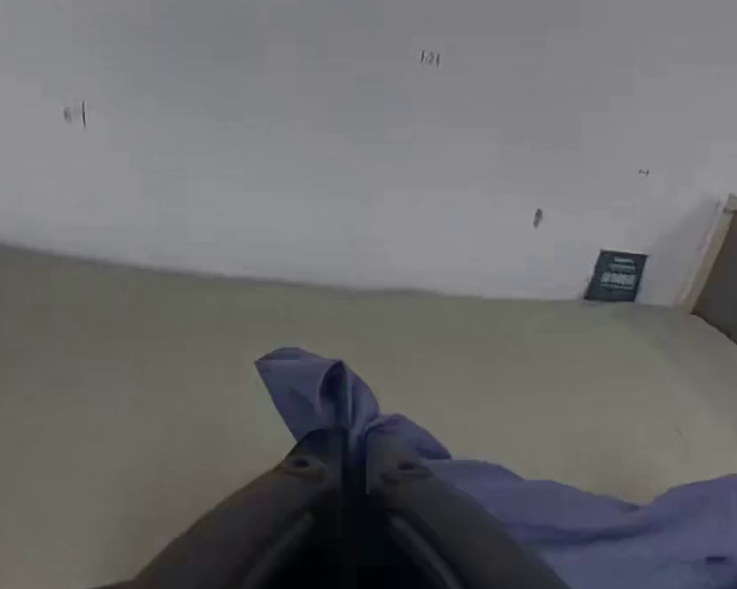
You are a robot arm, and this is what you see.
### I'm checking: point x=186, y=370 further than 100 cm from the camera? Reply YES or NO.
NO.

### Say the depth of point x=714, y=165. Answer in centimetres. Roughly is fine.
112

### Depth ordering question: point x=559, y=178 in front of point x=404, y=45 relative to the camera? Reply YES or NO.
NO.

